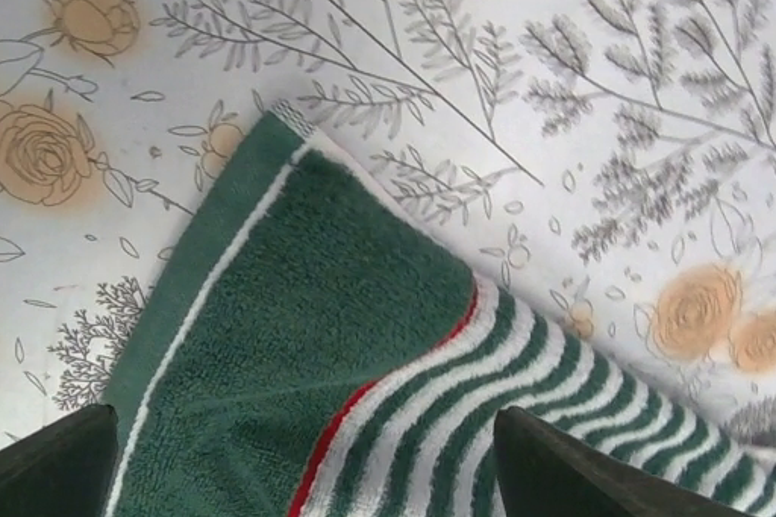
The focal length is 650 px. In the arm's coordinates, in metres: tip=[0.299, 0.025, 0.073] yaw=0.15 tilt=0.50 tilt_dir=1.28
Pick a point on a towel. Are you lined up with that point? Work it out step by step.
Towel: pixel (320, 313)
Spot straight below the gripper: (264, 324)
Offset right in the picture ~ 0.018 m
Offset up in the picture ~ 0.002 m
Picture right, in the arm's axes = (cos(yaw), sin(yaw)) = (cos(0.15), sin(0.15)) = (0.989, 0.149)
Picture up, in the arm's axes = (-sin(yaw), cos(yaw)) = (-0.149, 0.989)
Move = offset right * picture right + offset up * picture up = 0.018 * (0.989, 0.149) + 0.002 * (-0.149, 0.989) = (0.018, 0.005) m
Target = tip + move = (0.299, 0.025) + (0.018, 0.005) = (0.317, 0.030) m
Distance to move = sqrt(0.018**2 + 0.005**2) = 0.019 m
Lined up (within 0.02 m)? 0.019 < 0.02, so yes
